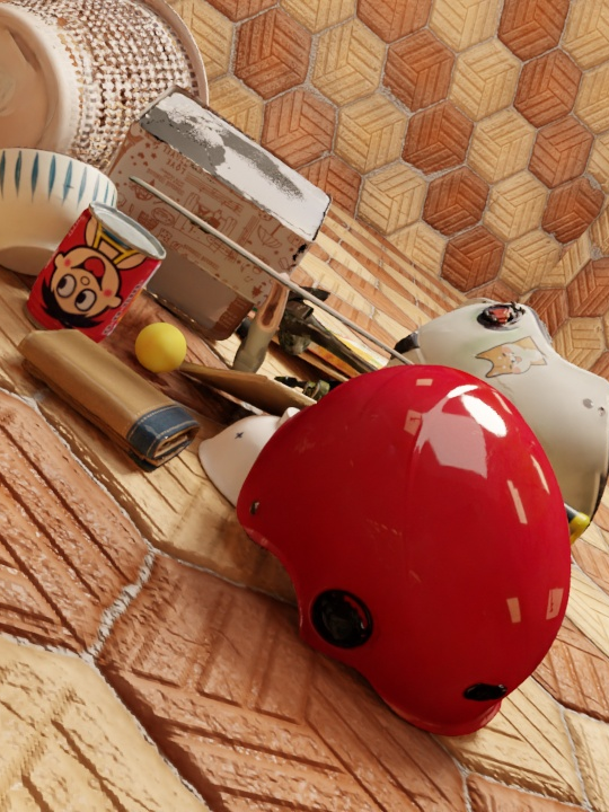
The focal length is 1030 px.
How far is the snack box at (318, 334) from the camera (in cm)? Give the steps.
Edge pixels: (288, 302), (370, 371)
Real size ≈ 12.0 cm
Size in the image = √((370 − 288)² + (371 − 302)²) = 107 px
Depth = focal length × real size / size in the image = 1030 × 12.0 / 107 = 115.5 cm
